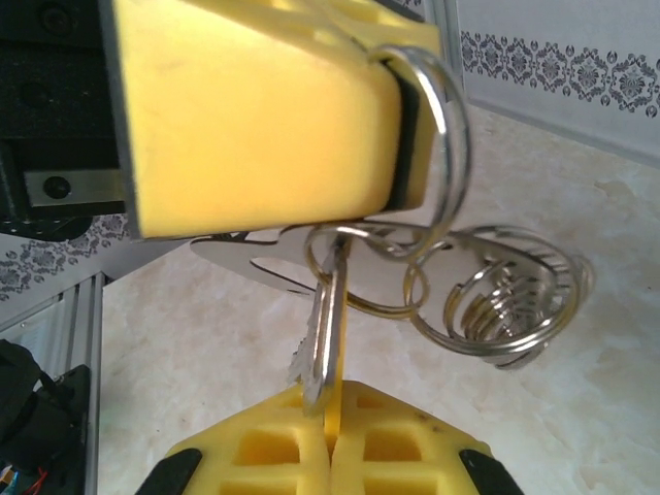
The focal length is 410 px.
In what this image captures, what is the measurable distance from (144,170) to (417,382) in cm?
36.3

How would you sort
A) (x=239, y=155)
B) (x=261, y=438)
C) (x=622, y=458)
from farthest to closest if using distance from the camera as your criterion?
(x=622, y=458), (x=261, y=438), (x=239, y=155)

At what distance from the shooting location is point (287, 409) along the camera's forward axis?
0.252 feet

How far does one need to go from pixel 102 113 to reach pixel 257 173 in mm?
71

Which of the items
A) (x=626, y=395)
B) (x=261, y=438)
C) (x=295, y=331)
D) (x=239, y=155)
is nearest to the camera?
(x=239, y=155)

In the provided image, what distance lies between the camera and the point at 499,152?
23.35 inches

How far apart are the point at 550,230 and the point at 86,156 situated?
0.470 metres

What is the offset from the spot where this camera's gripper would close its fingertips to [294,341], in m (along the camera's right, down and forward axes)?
(-0.041, 0.065, 0.361)

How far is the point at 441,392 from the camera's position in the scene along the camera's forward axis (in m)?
0.360

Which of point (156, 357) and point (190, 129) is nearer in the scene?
point (190, 129)

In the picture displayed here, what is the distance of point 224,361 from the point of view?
0.464 meters

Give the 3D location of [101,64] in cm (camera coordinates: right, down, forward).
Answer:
(-5.2, -4.3, 9.2)

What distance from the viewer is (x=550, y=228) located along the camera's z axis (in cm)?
45.7

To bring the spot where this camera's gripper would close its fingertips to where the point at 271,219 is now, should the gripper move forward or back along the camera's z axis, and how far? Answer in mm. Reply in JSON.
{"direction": "back", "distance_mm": 43}

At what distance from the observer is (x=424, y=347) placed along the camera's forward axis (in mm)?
399

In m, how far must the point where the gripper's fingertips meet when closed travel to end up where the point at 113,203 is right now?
0.081

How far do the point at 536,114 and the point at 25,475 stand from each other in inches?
32.14

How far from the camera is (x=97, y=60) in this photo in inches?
3.60

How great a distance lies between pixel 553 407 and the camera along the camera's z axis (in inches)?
12.68

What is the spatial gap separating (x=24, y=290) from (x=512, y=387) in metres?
0.729

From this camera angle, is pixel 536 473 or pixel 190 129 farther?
pixel 536 473

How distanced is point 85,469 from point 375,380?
312 millimetres

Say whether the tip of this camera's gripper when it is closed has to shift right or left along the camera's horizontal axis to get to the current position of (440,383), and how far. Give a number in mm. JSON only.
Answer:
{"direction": "right", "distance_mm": 100}

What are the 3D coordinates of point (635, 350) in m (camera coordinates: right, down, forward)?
(0.255, 0.082, 0.334)

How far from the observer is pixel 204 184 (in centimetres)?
5.1

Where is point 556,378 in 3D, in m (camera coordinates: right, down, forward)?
(0.190, 0.107, 0.338)
